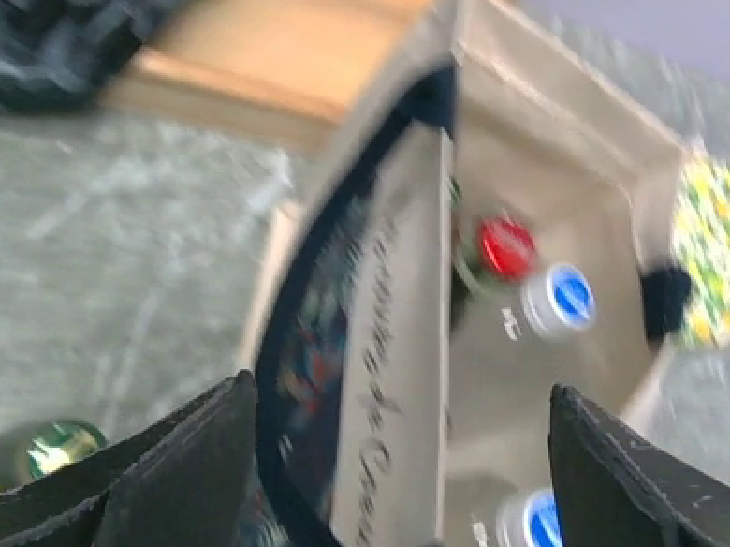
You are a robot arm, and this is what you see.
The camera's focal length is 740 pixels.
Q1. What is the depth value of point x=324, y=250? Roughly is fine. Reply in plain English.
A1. In this image, the depth of point x=324, y=250 is roughly 14 inches.

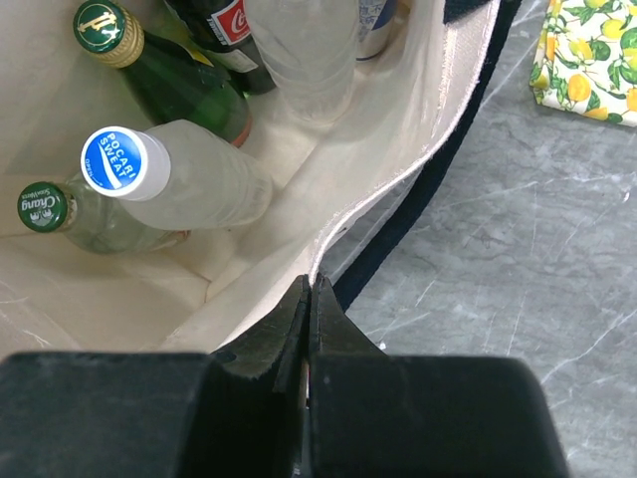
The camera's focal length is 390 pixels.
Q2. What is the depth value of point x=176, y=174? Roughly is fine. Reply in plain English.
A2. In this image, the depth of point x=176, y=174 is roughly 7 inches.

